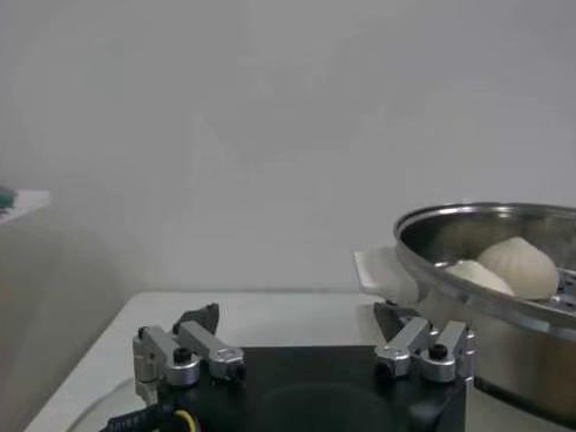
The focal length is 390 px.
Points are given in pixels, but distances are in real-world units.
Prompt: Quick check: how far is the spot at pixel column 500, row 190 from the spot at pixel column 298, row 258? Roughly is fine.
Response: Best guess: 37 cm.

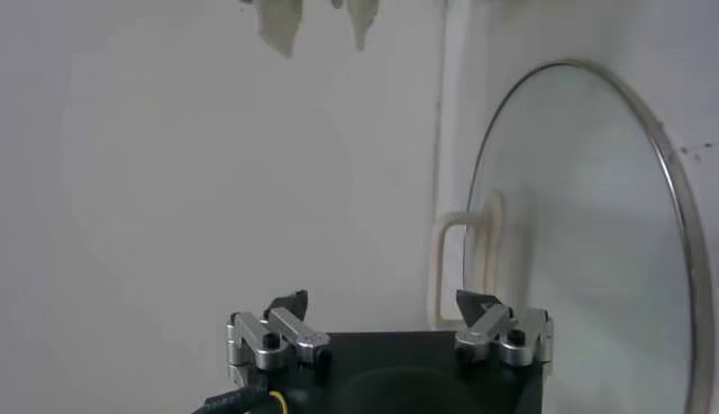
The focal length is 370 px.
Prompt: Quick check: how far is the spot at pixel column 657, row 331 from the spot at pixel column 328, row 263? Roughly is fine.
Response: Best guess: 52 cm.

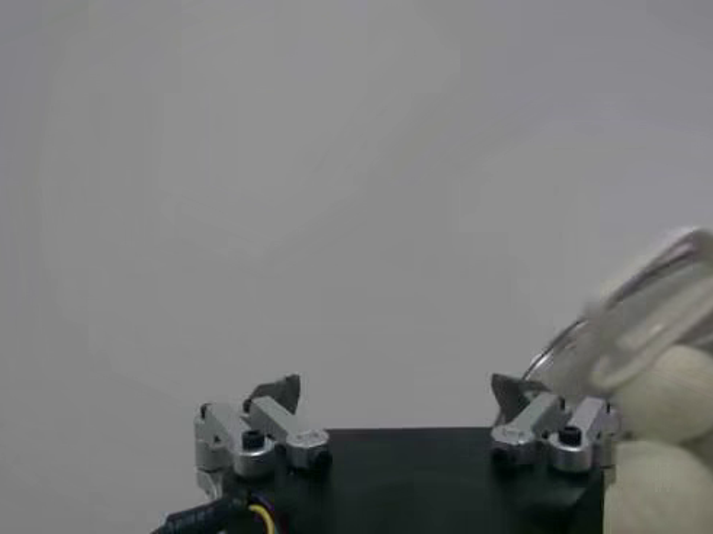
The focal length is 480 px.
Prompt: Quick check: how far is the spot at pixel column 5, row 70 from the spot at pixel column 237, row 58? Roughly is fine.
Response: Best guess: 27 cm.

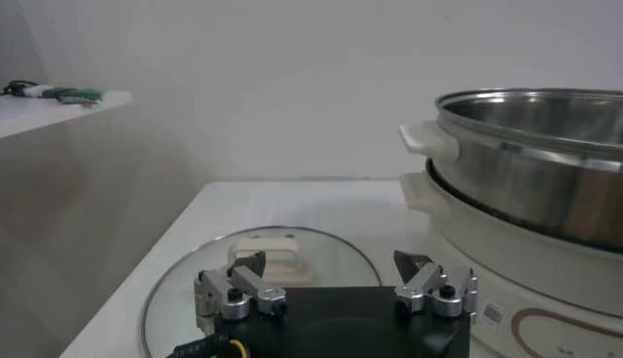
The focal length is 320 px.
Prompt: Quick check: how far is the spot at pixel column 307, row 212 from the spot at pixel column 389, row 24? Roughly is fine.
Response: Best guess: 38 cm.

